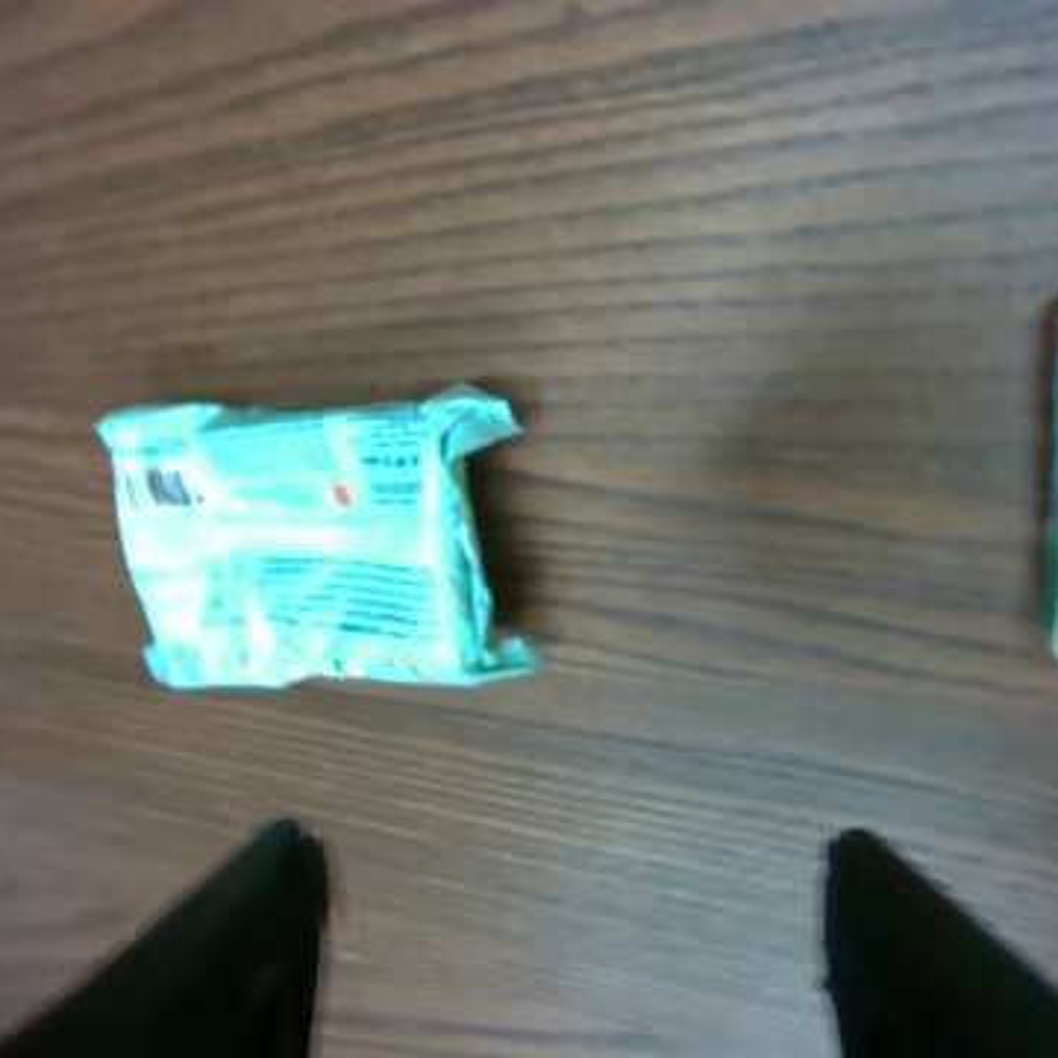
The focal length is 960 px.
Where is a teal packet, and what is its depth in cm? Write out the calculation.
Position in the image: (295, 518)
Edges: (309, 413), (325, 674)
Size in pixels = √((325 − 309)² + (674 − 413)²) = 261 px
True size ≈ 6.2 cm
Depth = focal length × true size ÷ size in pixels = 960 × 6.2 ÷ 261 = 22.8 cm
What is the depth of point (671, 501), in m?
0.231
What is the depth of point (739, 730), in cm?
23.9
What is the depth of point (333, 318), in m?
0.245
